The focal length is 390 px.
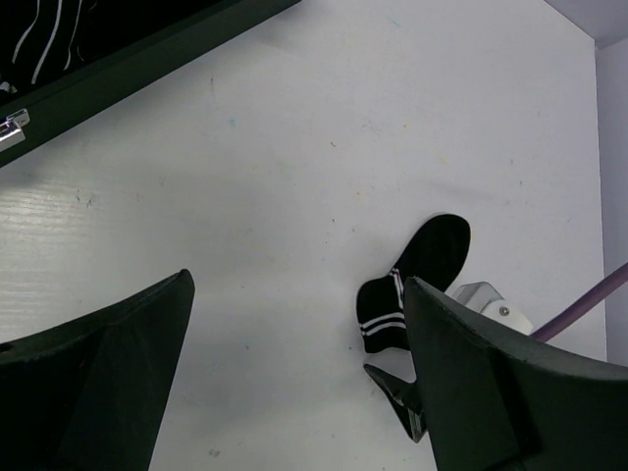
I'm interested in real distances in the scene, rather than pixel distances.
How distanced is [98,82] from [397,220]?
30.6 centimetres

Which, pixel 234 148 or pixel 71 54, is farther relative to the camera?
pixel 234 148

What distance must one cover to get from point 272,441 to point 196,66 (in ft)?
1.059

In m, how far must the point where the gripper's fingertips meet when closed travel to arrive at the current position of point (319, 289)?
0.217

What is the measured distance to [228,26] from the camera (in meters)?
0.290

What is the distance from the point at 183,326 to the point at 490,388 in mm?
104

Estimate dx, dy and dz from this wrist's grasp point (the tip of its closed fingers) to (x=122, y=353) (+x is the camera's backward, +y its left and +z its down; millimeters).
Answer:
(54, 42, 11)

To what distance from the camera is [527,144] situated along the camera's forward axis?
0.579m

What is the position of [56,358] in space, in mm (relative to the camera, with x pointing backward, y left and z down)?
(-71, 48, 23)

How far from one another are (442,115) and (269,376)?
36.7 cm

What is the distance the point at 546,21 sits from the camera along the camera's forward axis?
2.092 feet

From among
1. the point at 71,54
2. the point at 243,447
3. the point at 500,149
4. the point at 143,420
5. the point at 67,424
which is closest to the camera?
the point at 67,424

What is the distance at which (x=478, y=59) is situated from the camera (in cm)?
52.7

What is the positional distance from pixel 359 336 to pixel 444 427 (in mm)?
287

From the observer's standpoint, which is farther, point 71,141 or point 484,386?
point 71,141

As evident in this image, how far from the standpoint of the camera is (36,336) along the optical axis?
8.6cm

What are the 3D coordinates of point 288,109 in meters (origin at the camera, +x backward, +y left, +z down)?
(-0.359, 0.022, -0.120)

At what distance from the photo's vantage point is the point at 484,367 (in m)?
0.079

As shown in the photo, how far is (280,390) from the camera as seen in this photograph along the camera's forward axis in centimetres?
33.6

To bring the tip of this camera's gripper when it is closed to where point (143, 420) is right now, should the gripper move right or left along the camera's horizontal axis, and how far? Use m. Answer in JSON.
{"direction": "left", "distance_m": 0.042}

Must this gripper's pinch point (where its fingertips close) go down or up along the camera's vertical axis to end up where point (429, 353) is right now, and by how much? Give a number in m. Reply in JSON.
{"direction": "down", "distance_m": 0.018}

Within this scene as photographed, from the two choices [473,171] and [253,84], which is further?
[473,171]

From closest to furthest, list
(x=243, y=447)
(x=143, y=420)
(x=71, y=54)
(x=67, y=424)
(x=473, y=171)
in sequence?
(x=67, y=424) < (x=143, y=420) < (x=71, y=54) < (x=243, y=447) < (x=473, y=171)

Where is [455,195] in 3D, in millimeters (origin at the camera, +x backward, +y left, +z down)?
(-480, -179, -53)

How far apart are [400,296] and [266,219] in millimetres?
173

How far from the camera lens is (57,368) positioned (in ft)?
0.234

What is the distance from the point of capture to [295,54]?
36.7 cm
